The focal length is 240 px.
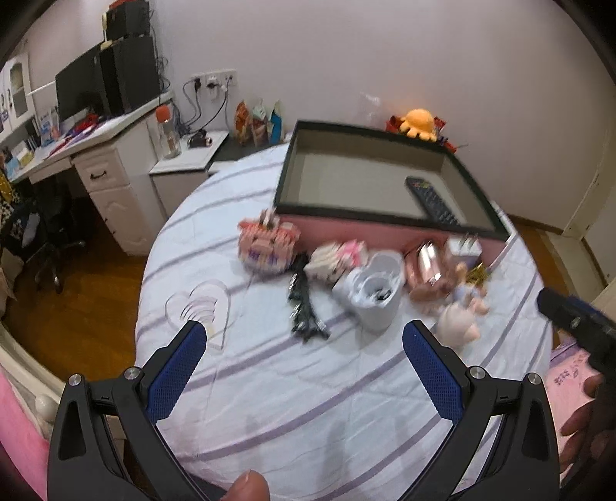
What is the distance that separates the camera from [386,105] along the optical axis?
3.238 ft

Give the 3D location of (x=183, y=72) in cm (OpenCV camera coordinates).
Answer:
(-61.1, -93.5, 83.9)

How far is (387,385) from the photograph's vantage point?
162mm

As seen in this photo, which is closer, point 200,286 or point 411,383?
point 411,383

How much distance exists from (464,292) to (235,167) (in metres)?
0.356

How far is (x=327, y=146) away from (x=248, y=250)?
268mm

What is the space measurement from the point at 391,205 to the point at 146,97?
1169 mm

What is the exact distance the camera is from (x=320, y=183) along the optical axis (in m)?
0.325

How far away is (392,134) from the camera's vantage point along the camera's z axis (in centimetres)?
35.6

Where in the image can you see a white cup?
(375, 294)

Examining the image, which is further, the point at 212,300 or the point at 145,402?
the point at 212,300

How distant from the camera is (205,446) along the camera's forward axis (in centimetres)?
12.3

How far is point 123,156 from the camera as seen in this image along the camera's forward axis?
682mm

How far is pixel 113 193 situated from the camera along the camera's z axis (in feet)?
2.534

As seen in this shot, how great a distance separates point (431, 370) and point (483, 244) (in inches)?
8.72

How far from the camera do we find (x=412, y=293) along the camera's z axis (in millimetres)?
208

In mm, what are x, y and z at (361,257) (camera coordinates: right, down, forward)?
(52, 3, 205)

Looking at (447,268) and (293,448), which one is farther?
(447,268)
